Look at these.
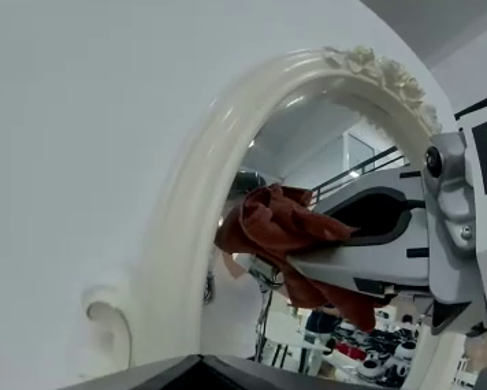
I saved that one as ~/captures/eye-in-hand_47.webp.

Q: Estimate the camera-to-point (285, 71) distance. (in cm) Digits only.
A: 21.7
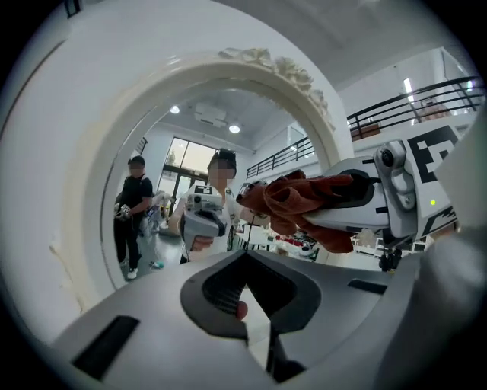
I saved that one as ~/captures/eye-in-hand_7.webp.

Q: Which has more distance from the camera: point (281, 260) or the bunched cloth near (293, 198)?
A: bunched cloth near (293, 198)
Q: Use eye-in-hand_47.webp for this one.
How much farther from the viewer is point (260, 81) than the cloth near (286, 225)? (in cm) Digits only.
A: 6.8
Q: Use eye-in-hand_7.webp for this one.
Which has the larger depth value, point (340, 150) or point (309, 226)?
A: point (340, 150)
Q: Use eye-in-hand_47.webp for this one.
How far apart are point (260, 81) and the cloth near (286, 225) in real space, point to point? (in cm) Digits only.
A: 14.5
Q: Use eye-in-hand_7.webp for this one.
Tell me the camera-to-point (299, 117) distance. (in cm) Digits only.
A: 23.6
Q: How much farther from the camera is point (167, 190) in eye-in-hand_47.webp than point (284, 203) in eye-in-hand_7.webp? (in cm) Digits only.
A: 3.4
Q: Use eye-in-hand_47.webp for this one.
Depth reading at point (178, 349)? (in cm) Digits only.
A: 11.1
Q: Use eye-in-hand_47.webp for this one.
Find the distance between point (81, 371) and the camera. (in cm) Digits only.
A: 8.4
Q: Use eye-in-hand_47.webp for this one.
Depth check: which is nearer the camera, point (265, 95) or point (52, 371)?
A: point (52, 371)
